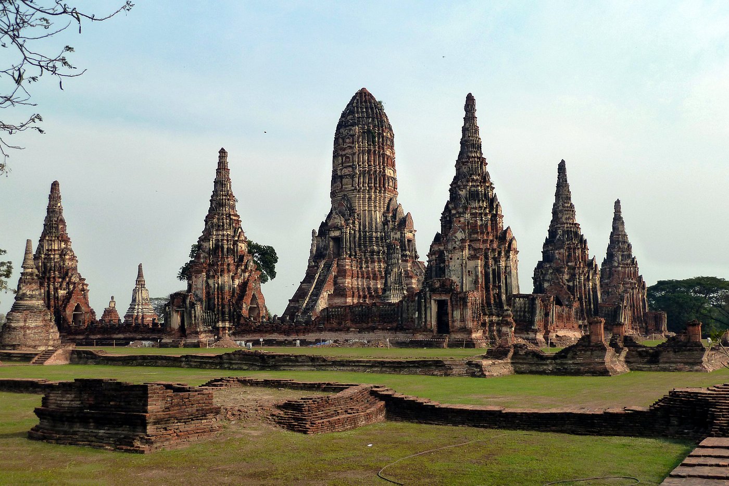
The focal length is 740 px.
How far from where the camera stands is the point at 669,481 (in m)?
7.84

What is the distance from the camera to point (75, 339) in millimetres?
50281

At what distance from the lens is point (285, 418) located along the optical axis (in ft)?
40.6

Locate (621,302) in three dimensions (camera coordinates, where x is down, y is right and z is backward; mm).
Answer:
(4754, 20441, -58562)

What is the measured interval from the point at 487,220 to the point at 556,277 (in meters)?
18.0

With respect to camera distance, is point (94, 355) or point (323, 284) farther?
point (323, 284)

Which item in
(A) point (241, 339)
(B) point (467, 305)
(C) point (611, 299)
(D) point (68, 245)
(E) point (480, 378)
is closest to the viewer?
(E) point (480, 378)

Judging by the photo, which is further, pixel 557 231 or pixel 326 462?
pixel 557 231

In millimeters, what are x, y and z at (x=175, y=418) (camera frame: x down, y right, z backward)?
(2585, -2796, -10898)

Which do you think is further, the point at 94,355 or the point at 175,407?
the point at 94,355

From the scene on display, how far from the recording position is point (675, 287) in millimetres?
75375

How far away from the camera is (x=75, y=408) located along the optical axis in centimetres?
1113

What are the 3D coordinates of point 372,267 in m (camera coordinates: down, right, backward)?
(1.84, 0.57, -55.38)

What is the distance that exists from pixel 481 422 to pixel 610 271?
62.8 m

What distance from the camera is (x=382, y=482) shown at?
28.8 feet

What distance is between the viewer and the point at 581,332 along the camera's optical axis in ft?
157

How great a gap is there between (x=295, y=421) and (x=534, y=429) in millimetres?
3921

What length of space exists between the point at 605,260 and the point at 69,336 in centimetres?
4964

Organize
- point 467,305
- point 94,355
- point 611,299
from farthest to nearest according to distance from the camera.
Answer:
1. point 611,299
2. point 467,305
3. point 94,355

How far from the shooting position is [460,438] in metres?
11.6

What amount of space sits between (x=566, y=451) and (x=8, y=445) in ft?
26.3

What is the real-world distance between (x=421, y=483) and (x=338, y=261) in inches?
1803

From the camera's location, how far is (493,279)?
4112 cm
